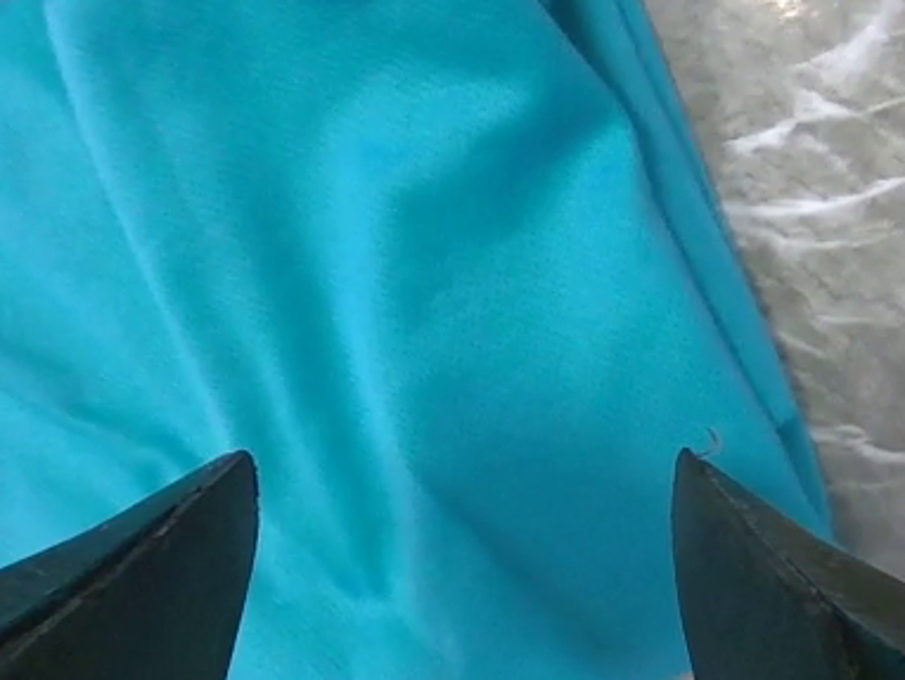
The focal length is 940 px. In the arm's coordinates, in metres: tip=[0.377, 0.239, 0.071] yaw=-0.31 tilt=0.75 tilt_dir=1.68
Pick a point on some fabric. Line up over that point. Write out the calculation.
Fabric: at (313, 176)
Spot straight below the gripper: (513, 437)
Gap right in the image ≈ -0.036 m
Gap up in the image ≈ 0.047 m
Image right, in the arm's axes = (cos(yaw), sin(yaw)) = (cos(-0.31), sin(-0.31)) = (0.952, -0.305)
Image up, in the arm's axes = (-sin(yaw), cos(yaw)) = (0.305, 0.952)
Move = gap right × image right + gap up × image up = -0.036 × (0.952, -0.305) + 0.047 × (0.305, 0.952) = (-0.020, 0.056) m
New position = tip + move = (0.377, 0.239) + (-0.020, 0.056) = (0.357, 0.295) m
Length of the move = √((-0.020)² + 0.056²) = 0.059 m
Lined up before moving (within 0.02 m)? 0.059 ≥ 0.02, so no
